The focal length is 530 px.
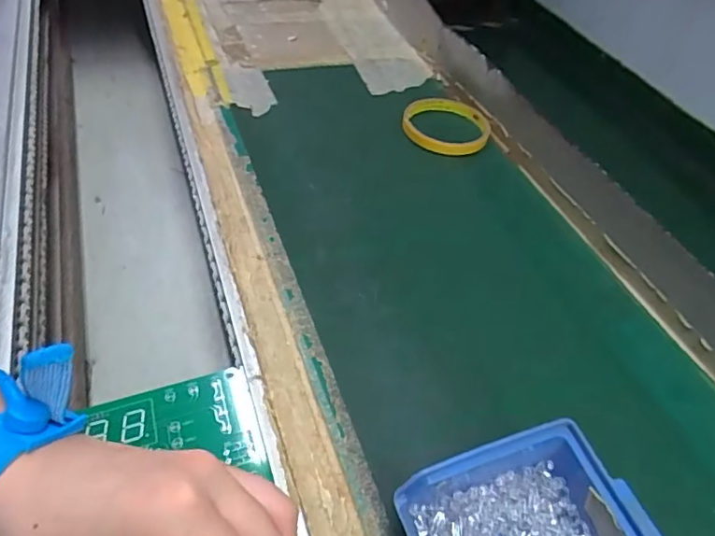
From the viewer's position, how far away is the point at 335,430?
0.294 metres

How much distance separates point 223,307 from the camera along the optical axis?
1.209 ft

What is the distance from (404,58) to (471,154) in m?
0.205

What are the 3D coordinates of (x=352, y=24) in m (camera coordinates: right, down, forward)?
(-0.006, -0.318, 0.695)

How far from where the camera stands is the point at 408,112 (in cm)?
51.1

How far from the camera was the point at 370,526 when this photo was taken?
0.858 feet

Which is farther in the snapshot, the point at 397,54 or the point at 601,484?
the point at 397,54

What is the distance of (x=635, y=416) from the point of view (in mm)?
318

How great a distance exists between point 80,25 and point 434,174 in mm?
734

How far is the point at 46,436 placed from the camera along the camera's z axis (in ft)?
0.769

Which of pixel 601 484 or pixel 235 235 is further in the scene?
pixel 235 235

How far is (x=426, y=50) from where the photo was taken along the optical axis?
60.1cm

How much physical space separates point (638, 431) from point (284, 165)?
34.9cm

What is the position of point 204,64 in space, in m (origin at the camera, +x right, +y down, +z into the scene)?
(-0.162, -0.216, 0.570)

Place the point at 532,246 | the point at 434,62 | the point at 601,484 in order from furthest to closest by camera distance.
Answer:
the point at 434,62
the point at 532,246
the point at 601,484

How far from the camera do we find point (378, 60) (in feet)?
2.050

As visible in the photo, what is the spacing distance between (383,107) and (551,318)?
291 mm

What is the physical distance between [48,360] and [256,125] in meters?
0.342

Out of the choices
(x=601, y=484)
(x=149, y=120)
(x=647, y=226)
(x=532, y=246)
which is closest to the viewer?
(x=601, y=484)

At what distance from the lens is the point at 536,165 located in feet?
1.507

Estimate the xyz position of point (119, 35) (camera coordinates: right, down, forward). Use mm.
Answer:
(-383, -374, 872)

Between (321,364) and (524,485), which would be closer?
(524,485)

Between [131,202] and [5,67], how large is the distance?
171 mm
